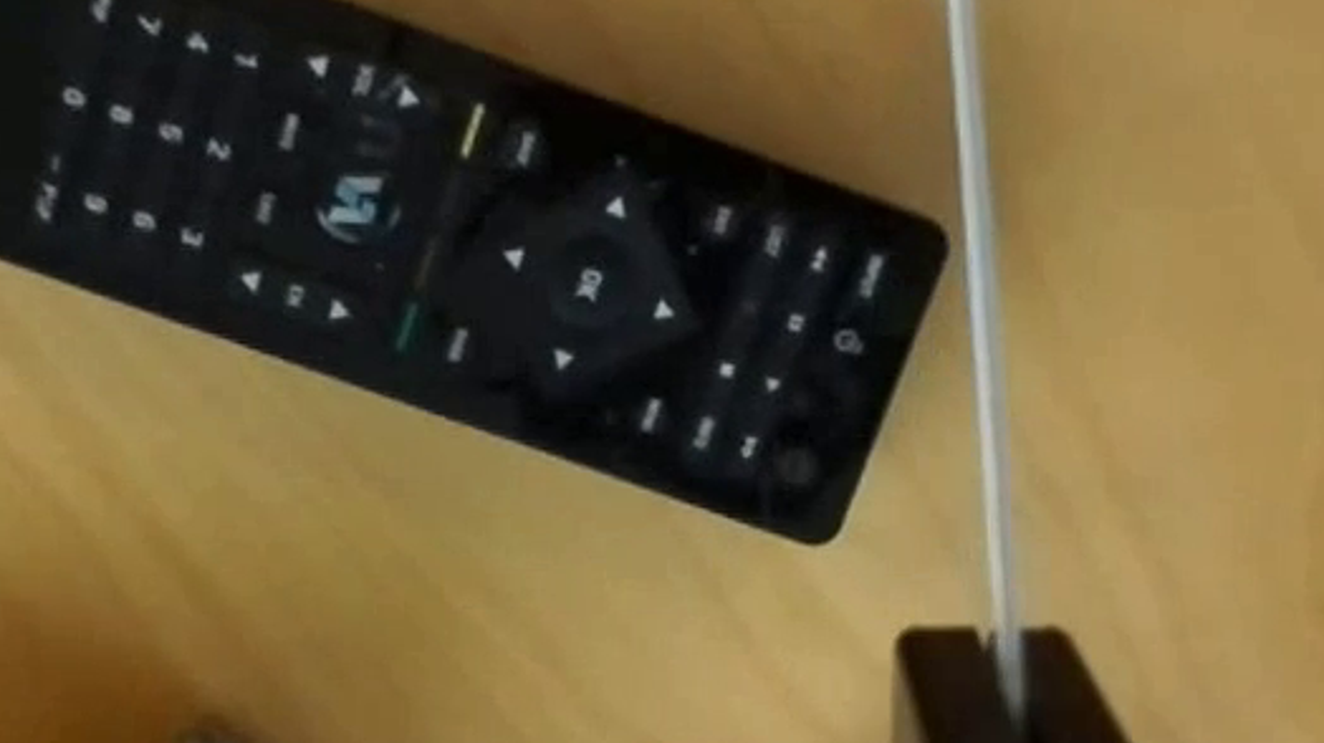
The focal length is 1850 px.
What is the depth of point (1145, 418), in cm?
31.9
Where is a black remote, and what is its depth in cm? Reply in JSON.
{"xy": [170, 130], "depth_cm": 28.5}
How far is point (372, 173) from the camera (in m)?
0.287
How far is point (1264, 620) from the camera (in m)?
0.326
